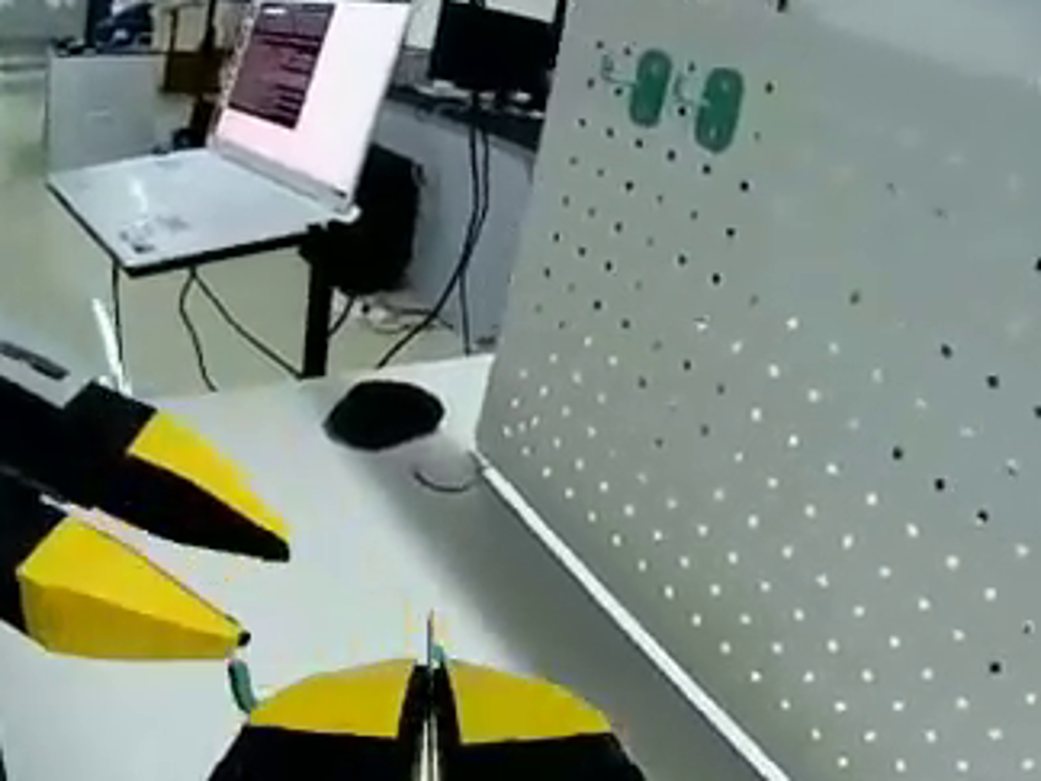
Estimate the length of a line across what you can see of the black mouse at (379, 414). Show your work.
Real span ≈ 9.8 cm
Edges: (329, 414), (441, 414)
Apparent span = 441 − 329 = 112 px
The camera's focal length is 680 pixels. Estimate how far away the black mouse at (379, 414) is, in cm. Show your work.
Distance from the camera = focal length × real span ÷ apparent span = 680 × 9.8 ÷ 112 = 59.5 cm
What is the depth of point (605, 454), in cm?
41.6
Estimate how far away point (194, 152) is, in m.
0.884
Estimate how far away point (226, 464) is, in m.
0.167
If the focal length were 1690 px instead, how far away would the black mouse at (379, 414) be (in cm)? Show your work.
Distance from the camera = focal length × real span ÷ apparent span = 1690 × 9.8 ÷ 112 = 147.9 cm
